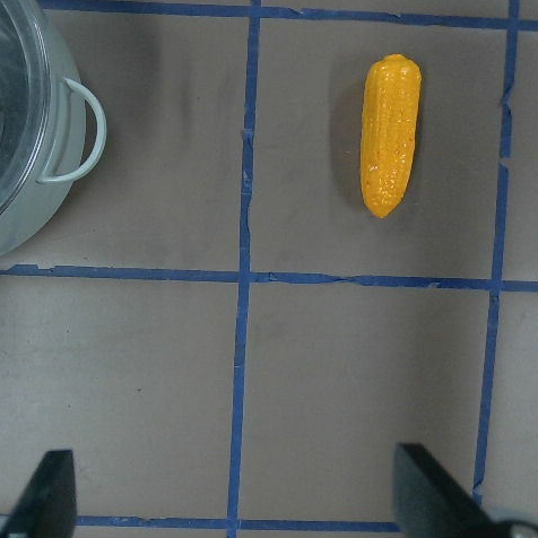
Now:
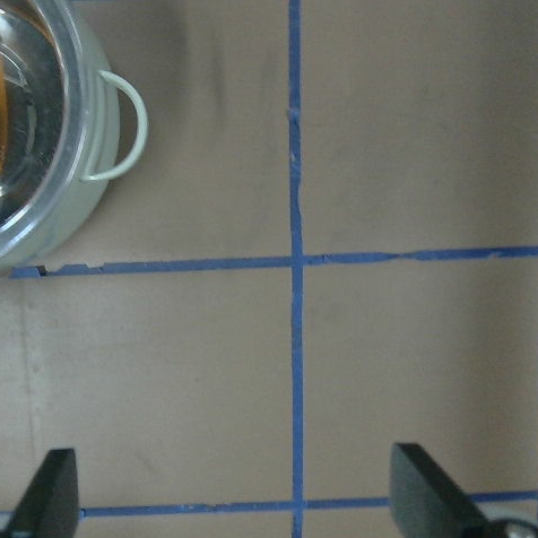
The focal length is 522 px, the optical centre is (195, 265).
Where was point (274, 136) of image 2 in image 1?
[228, 155]
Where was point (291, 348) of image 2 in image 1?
[233, 363]
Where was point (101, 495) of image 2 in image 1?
hidden
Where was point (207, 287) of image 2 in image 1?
[155, 297]
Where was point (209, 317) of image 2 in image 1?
[155, 326]
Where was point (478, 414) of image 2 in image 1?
[414, 440]
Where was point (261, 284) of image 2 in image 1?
[208, 297]
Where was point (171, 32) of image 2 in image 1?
[136, 50]
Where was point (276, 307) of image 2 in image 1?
[221, 321]
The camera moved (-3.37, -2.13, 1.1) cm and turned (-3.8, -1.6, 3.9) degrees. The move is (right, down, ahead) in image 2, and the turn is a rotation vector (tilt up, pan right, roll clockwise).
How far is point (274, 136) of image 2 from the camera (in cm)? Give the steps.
Match in image 1: (228, 155)
Lens distortion: small
With the camera's turn undone = (228, 155) rotated by (3.8, 1.6, -3.9) degrees = (234, 115)
Parallax in x = 234 - 274 = -40 px
Pixels from centre = 234 - 195 = 39 px
Depth = (focal length * move right - pixels from centre * move ahead) / parallax = (522 * (-3.37) - 39 * 1.1) / (-40) = (-1759.14 - 42.9) / (-40) = -1802.04 / (-40) = 45.1 cm
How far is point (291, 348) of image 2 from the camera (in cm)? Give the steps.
Match in image 1: (233, 363)
Lens distortion: small
With the camera's turn undone = (233, 363) rotated by (3.8, 1.6, -3.9) degrees = (253, 325)
Parallax in x = 253 - 291 = -38 px
Pixels from centre = 253 - 195 = 58 px
Depth = (focal length * move right - pixels from centre * move ahead) / parallax = (522 * (-3.37) - 58 * 1.1) / (-38) = (-1759.14 - 63.8) / (-38) = -1822.94 / (-38) = 48.0 cm
